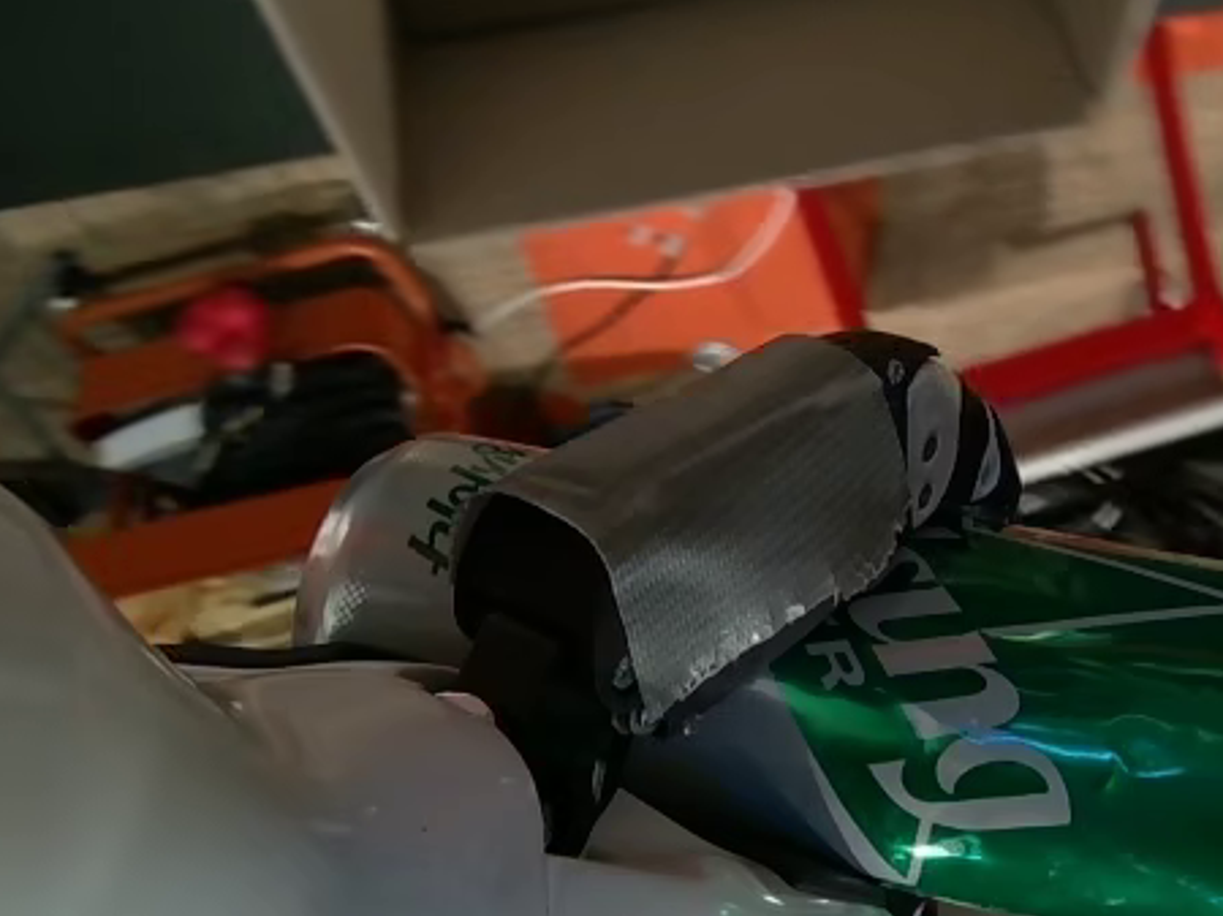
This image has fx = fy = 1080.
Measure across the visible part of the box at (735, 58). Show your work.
Actual size ≈ 23.3 cm
Opposite edges: (289, 58), (1129, 58)
Size in pixels = 1129 - 289 = 840 px
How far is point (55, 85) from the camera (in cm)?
34.5
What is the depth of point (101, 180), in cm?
38.0
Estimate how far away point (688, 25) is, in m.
0.357
